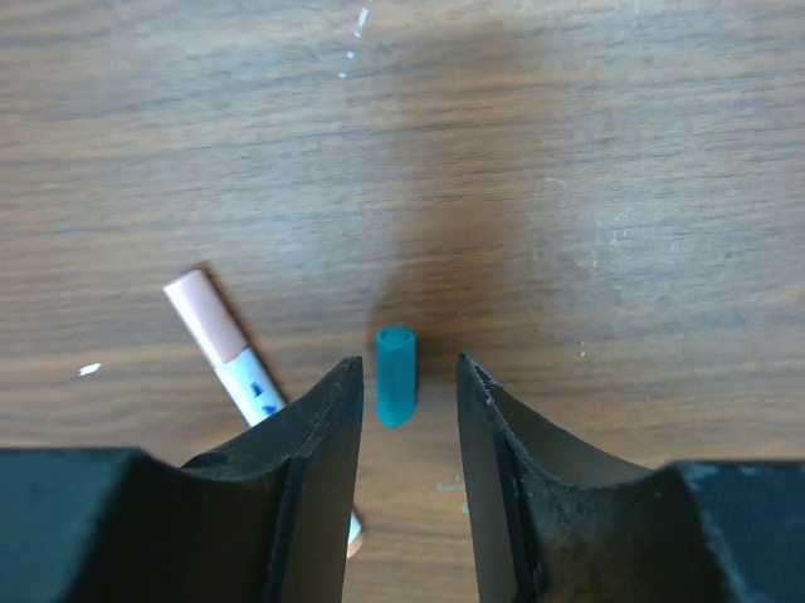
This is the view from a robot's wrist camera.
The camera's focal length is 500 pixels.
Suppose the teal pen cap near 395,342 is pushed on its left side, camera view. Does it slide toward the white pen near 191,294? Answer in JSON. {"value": "no"}
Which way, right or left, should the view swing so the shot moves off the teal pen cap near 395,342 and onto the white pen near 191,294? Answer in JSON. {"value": "left"}
